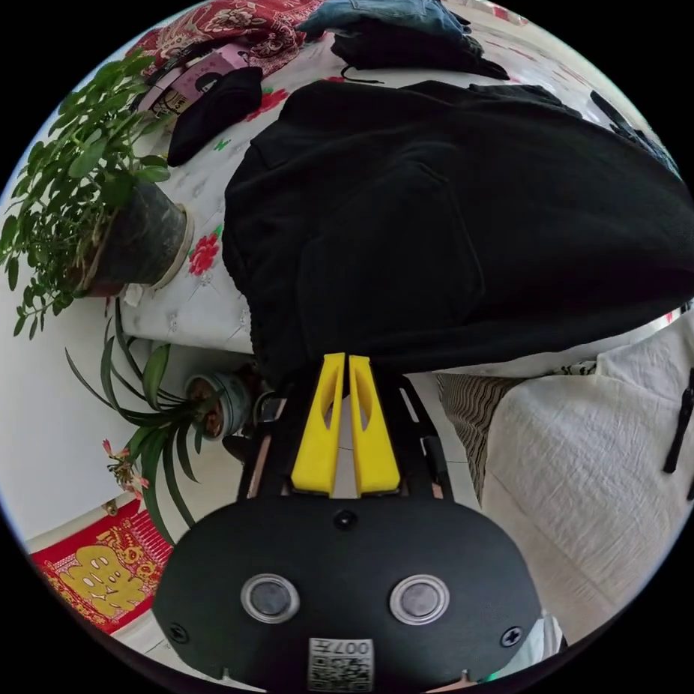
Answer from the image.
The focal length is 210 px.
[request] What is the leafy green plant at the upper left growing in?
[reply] Pot
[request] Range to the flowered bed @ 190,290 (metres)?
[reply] 0.310m.
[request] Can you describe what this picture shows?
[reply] A gripper with yellow fingers faces a large black garment spread on a white surface with a red flower pattern, with potted plants to the left and other clothes behind.
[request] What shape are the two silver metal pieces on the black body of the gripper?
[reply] They are round.
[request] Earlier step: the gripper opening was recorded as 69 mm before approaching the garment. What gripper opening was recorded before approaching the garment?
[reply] The recorded gripper opening was 69 mm.
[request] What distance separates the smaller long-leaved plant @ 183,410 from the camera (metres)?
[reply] 0.616m.
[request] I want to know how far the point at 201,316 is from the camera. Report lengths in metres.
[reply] 0.304m.
